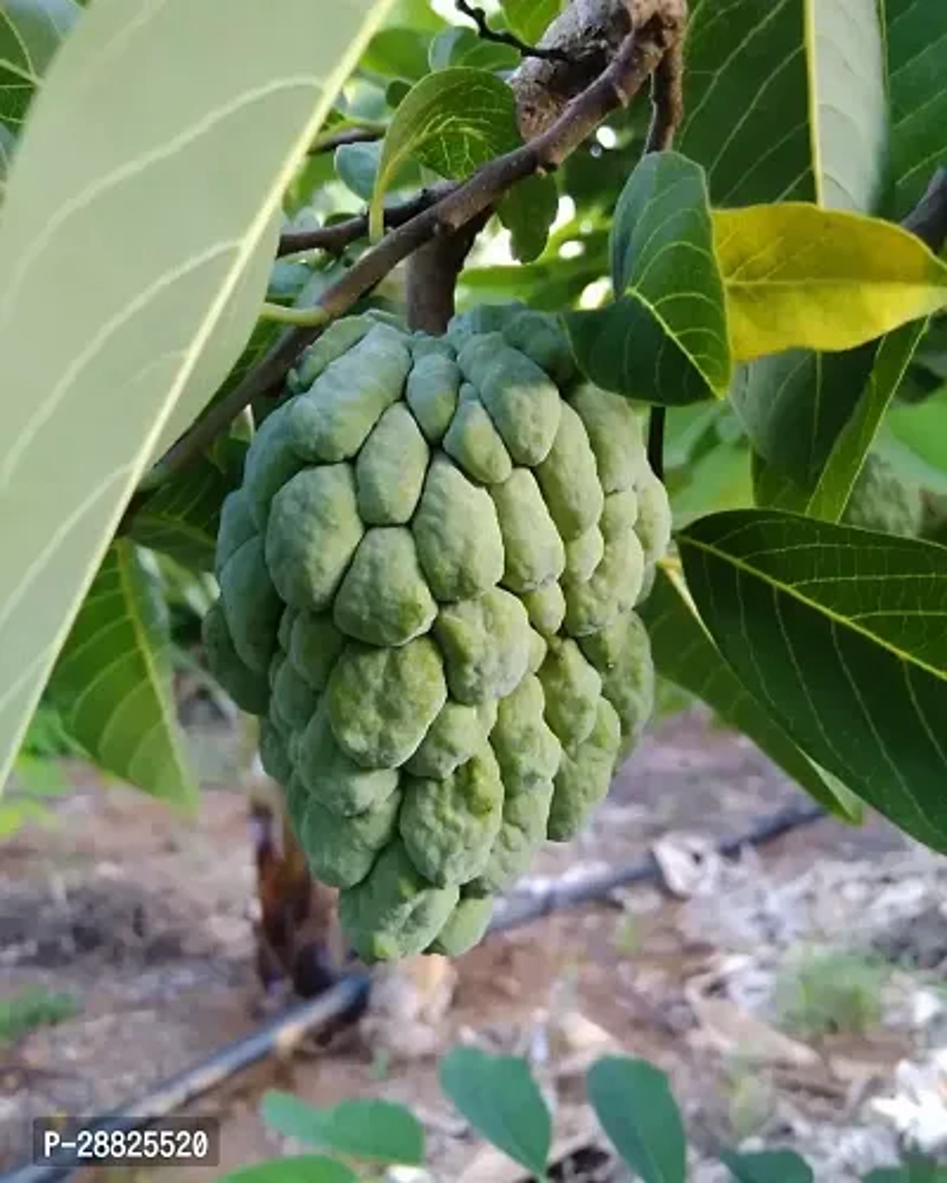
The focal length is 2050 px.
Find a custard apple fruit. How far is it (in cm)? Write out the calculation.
Position in the image: (439, 613)
Edges: (415, 949), (462, 315)
Size in the image = √((462 - 415)² + (949 - 315)²) = 636 px
Physical size ≈ 9.4 cm
Distance = focal length × physical size / size in the image = 2050 × 9.4 / 636 = 30.3 cm
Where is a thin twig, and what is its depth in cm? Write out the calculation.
Position in the image: (443, 221)
Edges: (159, 462), (680, 27)
Size in the image = √((680 - 159)² + (462 - 27)²) = 679 px
Physical size ≈ 10.7 cm
Distance = focal length × physical size / size in the image = 2050 × 10.7 / 679 = 32.3 cm
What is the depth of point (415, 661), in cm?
29.8
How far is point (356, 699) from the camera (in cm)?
29.7
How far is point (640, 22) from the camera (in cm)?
30.7
